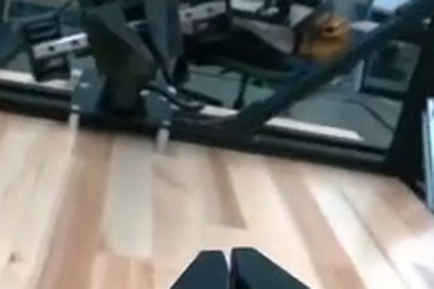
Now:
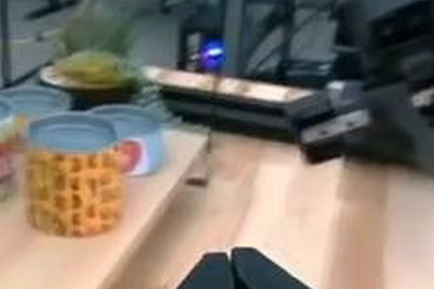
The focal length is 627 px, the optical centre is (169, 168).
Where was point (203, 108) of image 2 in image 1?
out of view
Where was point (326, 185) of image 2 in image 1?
[62, 147]
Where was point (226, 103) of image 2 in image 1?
out of view
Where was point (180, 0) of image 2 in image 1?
out of view
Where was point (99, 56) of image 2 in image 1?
out of view
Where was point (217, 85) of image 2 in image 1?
out of view
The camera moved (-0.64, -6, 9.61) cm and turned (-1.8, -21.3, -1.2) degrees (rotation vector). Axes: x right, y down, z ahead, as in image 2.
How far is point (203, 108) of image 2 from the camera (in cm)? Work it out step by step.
Same point in image 1: out of view, so can't triangulate
Depth ≈ 69.5 cm
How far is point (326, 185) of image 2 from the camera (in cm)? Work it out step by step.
Same point in image 1: (62, 147)
Lens distortion: small
Without the rotation = (62, 147) rotated by (1.8, 21.3, 1.2) degrees = (299, 127)
Disparity in y = 127 - 185 = -58 px
Pixels from centre = 127 - 168 = -41 px
Depth = (focal length * move down - pixels from centre * move ahead) / disparity = (627 * (-6) - (-41) * 9.61) / (-58) = (-3762 - (-394.01)) / (-58) = -3367.99 / (-58) = 58.1 cm
